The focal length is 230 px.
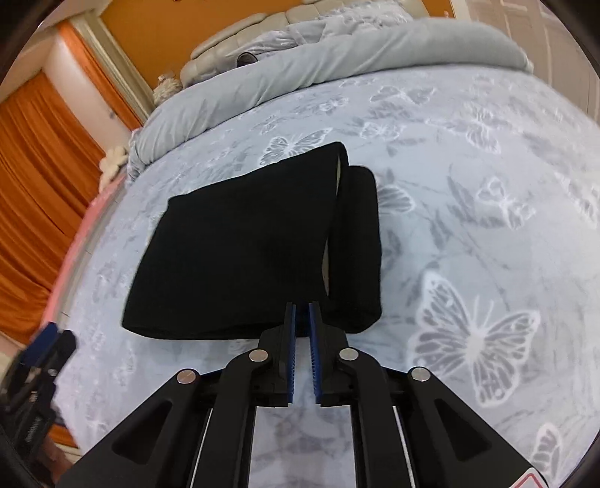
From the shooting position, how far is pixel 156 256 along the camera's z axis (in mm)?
261

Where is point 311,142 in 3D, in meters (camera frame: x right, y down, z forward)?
(0.017, -0.185, 0.362)

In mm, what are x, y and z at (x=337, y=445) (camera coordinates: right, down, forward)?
(26, 139, 124)

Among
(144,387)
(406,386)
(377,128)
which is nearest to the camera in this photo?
(406,386)

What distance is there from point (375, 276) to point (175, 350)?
23.6cm

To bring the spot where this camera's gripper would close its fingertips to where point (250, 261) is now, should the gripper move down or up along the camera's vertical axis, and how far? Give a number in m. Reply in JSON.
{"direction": "up", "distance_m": 0.030}

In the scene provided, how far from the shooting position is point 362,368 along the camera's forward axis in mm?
69

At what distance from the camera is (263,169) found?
0.254 m

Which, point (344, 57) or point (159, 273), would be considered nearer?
point (159, 273)

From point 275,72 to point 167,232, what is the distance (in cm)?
64.9

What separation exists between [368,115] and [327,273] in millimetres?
351

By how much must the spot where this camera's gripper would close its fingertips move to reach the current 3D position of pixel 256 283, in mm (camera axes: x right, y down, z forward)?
(-34, -14, 39)

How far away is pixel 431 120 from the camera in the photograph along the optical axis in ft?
0.935

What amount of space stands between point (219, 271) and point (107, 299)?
414 mm

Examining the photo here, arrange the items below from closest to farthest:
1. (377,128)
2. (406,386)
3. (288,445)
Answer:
(406,386)
(288,445)
(377,128)

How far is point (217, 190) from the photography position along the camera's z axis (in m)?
0.276

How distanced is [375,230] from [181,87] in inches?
87.84

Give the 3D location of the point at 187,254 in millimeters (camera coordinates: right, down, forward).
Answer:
(-124, 2, 232)

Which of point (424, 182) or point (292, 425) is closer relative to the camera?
point (292, 425)

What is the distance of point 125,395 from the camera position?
216 mm

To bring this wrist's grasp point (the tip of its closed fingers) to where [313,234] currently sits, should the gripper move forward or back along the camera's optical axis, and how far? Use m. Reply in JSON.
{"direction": "forward", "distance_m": 0.035}

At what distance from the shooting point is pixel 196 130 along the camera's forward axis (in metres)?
0.768

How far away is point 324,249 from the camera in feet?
0.494

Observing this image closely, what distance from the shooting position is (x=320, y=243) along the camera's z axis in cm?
15.5

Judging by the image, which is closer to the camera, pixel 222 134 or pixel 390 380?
pixel 390 380

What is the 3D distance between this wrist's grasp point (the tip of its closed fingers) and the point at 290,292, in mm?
26

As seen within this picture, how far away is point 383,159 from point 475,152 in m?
0.131
